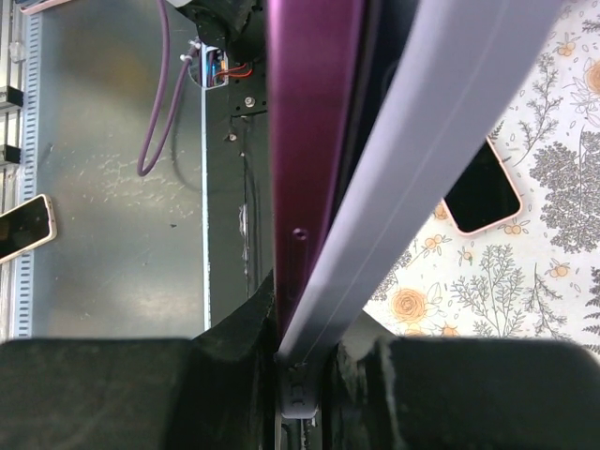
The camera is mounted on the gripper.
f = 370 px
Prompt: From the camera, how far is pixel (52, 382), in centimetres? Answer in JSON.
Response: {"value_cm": 3.2}

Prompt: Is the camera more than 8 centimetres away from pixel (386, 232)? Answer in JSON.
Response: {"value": false}

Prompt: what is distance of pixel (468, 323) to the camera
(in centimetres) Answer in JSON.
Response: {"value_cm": 40.8}

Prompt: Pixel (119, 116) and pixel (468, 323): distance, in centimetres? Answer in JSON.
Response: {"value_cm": 58.8}

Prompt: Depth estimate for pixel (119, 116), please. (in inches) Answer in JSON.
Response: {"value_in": 23.1}

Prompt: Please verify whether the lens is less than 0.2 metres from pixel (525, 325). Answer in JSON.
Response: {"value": false}

